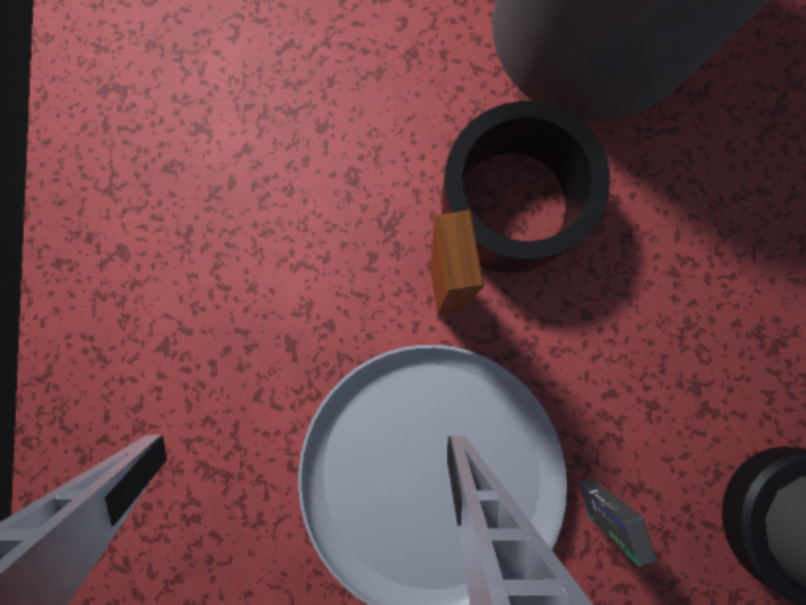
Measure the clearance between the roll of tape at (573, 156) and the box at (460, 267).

Around 1.1 centimetres.

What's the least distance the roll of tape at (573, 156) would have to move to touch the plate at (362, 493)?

Around 5.8 centimetres.

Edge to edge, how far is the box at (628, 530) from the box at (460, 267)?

Around 13.4 centimetres.

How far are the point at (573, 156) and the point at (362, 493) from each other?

Around 25.5 centimetres.

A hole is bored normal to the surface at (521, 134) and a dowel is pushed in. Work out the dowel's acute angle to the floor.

Around 0°.

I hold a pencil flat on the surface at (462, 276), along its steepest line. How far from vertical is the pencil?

Around 90°.

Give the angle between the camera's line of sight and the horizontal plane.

Around 83°.

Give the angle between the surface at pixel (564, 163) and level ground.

Around 90°.

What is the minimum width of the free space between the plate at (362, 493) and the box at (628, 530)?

Around 1.2 centimetres.

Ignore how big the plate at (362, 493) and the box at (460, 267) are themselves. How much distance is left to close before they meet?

Around 2.0 centimetres.

